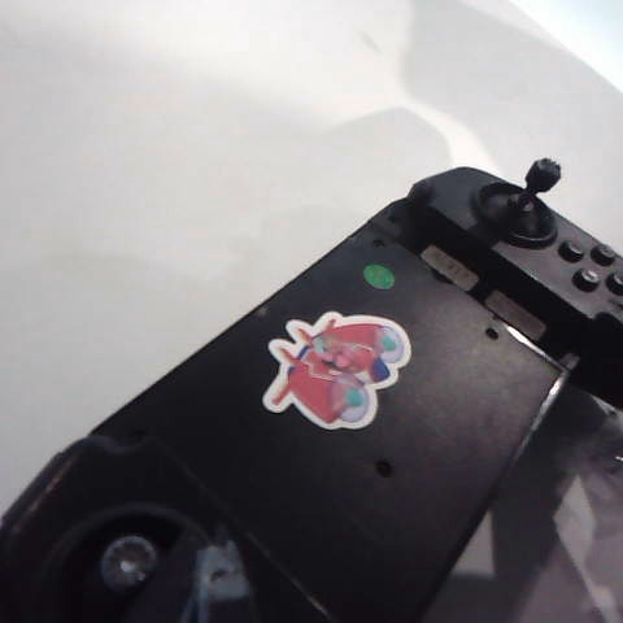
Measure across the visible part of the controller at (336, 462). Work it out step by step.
Real size ≈ 8.0 cm
Edges: (233, 326), (435, 593)
Apparent size = √((435 - 233)² + (593 - 326)²) = 335 px
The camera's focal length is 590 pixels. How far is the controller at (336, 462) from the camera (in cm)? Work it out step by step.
Distance = focal length · real size / apparent size = 590 · 8.0 / 335 = 14.1 cm
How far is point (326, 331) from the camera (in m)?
0.168
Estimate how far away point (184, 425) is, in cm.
13.8
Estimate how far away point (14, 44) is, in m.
0.228
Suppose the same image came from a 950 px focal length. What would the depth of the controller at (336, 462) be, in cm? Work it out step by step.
Distance = focal length · real size / apparent size = 950 · 8.0 / 335 = 22.7 cm
